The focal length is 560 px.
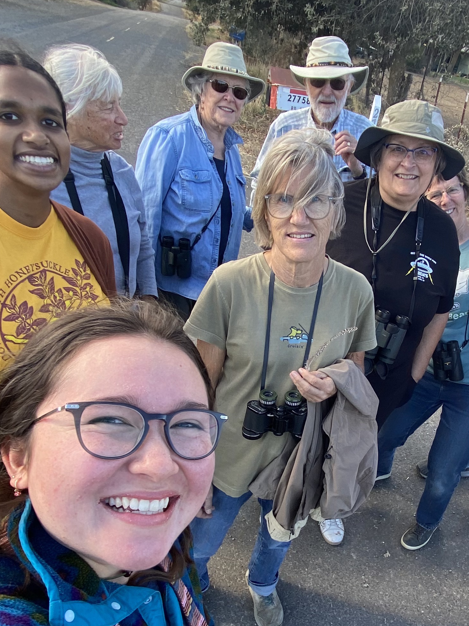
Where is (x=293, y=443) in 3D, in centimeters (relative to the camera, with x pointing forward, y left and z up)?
(210, -23, -51)

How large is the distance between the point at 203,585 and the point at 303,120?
2933mm

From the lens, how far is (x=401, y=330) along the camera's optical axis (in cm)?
240

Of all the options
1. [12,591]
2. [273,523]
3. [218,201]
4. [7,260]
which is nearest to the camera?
[12,591]

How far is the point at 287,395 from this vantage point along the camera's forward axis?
81.8 inches

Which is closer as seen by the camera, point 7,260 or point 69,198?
point 7,260

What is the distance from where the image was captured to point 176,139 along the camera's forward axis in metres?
3.19

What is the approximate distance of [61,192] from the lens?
8.24 ft

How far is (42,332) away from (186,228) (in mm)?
2112

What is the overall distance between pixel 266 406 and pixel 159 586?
99 centimetres

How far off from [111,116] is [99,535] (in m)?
2.02

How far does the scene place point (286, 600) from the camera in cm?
247

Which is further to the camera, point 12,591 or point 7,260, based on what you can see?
point 7,260

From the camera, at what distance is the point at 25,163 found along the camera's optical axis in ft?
6.02

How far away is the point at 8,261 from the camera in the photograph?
1796 mm

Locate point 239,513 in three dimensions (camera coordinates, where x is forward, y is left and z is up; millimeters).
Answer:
(3023, -32, -1127)

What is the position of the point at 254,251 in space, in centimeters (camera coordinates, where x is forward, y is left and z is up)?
(612, -25, 60)

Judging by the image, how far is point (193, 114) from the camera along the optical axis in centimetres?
334

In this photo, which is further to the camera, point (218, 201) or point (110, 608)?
point (218, 201)

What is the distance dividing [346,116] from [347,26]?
8.13m

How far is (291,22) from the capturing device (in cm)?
1173

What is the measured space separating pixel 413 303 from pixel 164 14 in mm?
52688

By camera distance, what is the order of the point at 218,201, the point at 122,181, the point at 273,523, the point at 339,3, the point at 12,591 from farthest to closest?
the point at 339,3 > the point at 218,201 > the point at 122,181 > the point at 273,523 > the point at 12,591
